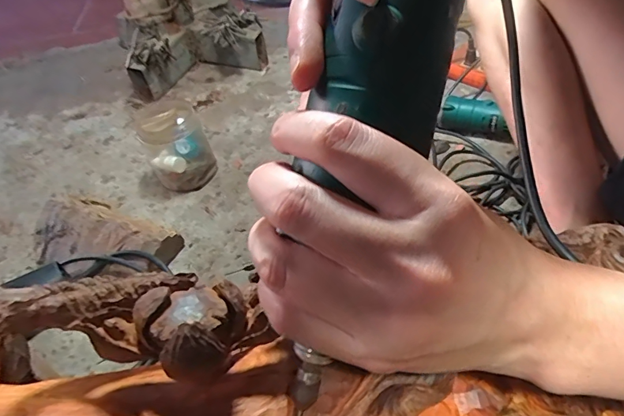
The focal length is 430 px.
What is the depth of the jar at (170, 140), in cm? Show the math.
Edge pixels: (156, 101), (198, 190)
Actual size ≈ 15.9 cm
Size in pixels = √((198 - 156)² + (190 - 101)²) = 98 px
Distance = focal length · actual size / size in pixels = 430 · 15.9 / 98 = 69.8 cm
